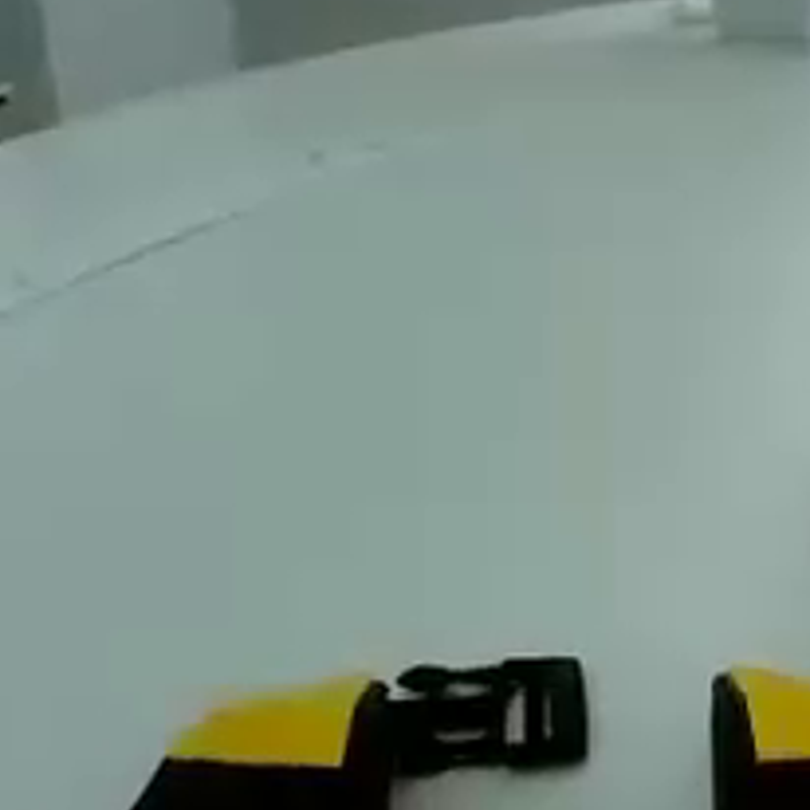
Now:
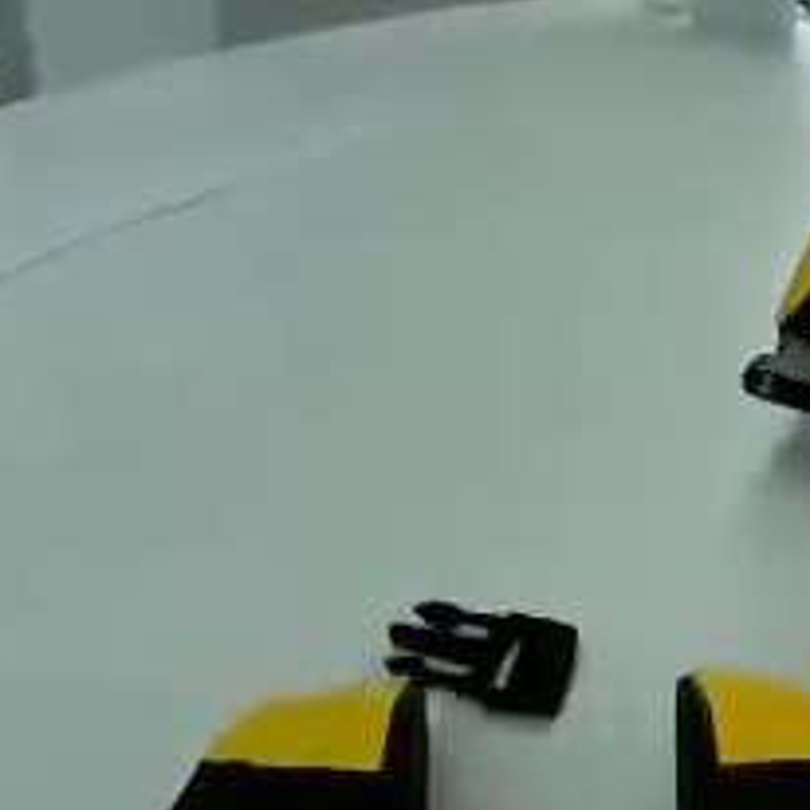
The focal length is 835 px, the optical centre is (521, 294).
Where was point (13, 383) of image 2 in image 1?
[27, 421]
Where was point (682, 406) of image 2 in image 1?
[725, 433]
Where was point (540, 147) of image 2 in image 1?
[567, 163]
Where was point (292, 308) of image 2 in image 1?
[315, 338]
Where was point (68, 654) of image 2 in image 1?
[82, 712]
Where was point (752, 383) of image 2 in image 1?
moved
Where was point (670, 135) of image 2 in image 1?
[699, 147]
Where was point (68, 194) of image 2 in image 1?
[86, 223]
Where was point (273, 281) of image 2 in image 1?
[294, 309]
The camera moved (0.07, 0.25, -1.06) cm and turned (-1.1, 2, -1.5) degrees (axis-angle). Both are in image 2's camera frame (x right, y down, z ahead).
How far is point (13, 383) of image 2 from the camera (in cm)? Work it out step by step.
In image 1: (27, 421)
Lens distortion: too large to triangulate
Estimated depth ≈ 22.2 cm
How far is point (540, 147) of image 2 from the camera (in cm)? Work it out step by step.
In image 1: (567, 163)
Lens distortion: small
Corrected for the turn = (567, 163) rotated by (1.1, -2, 1.5) degrees = (542, 148)
Parallax in x = 542 - 540 = 2 px, too small to triangulate
Estimated depth ≈ 43.7 cm
